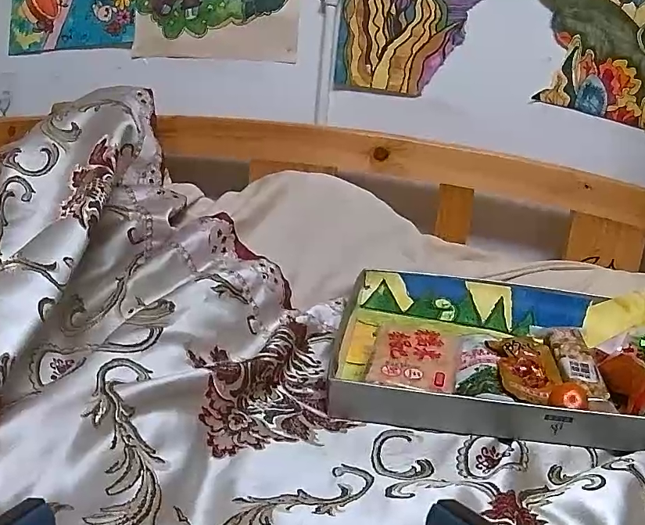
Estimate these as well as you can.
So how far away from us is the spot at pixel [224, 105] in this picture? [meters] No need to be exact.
Maybe 0.85 m.
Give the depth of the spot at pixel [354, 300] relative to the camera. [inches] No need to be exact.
Close to 24 in.
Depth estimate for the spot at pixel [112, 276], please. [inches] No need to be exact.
21 in, roughly.
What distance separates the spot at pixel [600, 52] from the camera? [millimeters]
The camera is 753 mm from the spot at pixel [600, 52].
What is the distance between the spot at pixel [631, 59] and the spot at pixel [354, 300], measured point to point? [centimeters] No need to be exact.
Somewhere around 58 cm.
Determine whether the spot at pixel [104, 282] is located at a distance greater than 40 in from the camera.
no
